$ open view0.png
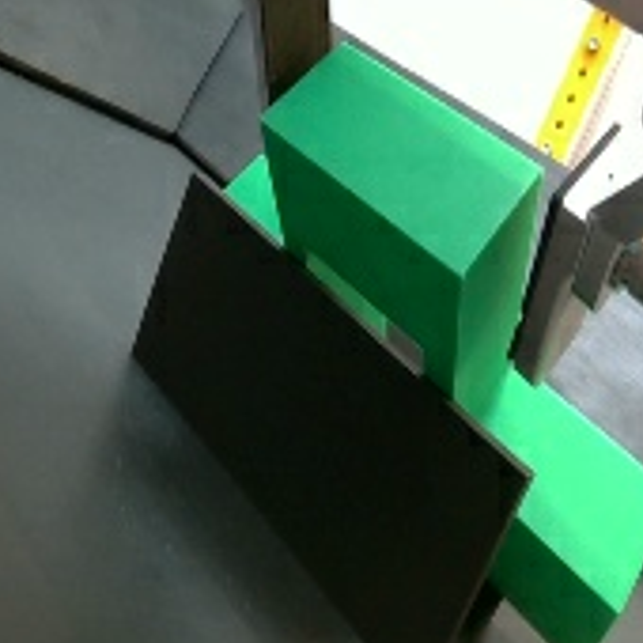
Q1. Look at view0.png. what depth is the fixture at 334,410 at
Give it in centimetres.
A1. 15.3

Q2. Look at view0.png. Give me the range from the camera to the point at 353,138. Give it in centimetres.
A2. 18.5

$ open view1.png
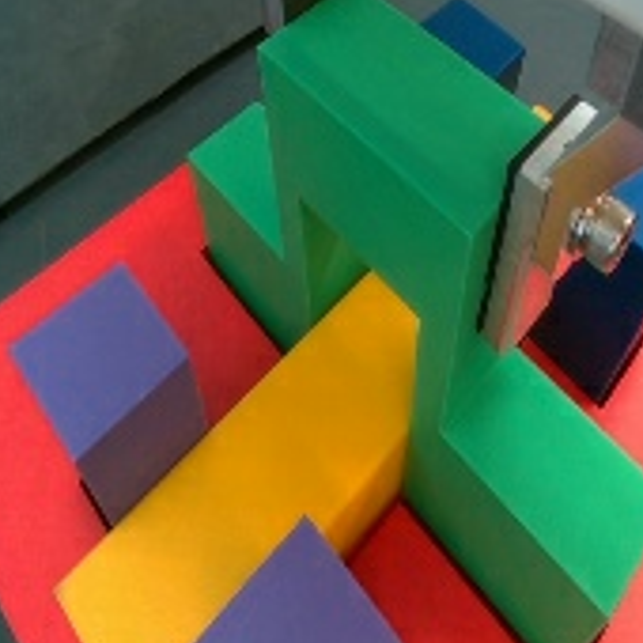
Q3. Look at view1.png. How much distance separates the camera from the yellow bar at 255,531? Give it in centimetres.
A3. 14.8

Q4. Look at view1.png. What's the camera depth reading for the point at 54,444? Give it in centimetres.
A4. 19.1

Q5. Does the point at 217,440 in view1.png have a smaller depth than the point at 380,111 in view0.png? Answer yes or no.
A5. yes

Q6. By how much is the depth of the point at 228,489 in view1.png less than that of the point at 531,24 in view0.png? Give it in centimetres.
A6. 42.4

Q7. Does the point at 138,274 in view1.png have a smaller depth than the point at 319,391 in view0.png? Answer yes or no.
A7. no

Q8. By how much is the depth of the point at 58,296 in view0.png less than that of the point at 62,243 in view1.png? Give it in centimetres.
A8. 10.1

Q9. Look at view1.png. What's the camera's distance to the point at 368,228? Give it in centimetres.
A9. 13.2

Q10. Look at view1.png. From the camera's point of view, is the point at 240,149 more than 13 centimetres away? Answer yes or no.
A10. yes

